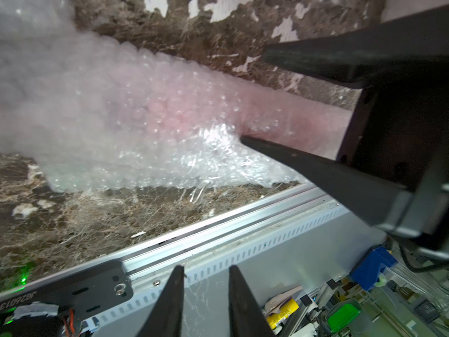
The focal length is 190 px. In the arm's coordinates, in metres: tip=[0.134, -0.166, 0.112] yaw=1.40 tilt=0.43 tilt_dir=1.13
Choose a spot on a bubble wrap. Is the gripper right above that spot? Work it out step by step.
Bubble wrap: at (119, 116)
Going straight down, the gripper lands at: (160, 165)
Offset right in the picture: about -0.023 m
Offset up in the picture: about 0.063 m
Picture right, in the arm's axes = (cos(yaw), sin(yaw)) = (cos(1.40), sin(1.40)) = (0.170, 0.985)
Picture up, in the arm's axes = (-sin(yaw), cos(yaw)) = (-0.985, 0.170)
Move = offset right * picture right + offset up * picture up = -0.023 * (0.170, 0.985) + 0.063 * (-0.985, 0.170) = (-0.066, -0.012) m
Target = tip + move = (0.134, -0.166) + (-0.066, -0.012) = (0.068, -0.178) m
Length of the move = sqrt((-0.066)^2 + (-0.012)^2) = 0.067 m
Lined up (within 0.02 m)? 0.067 >= 0.02, so no
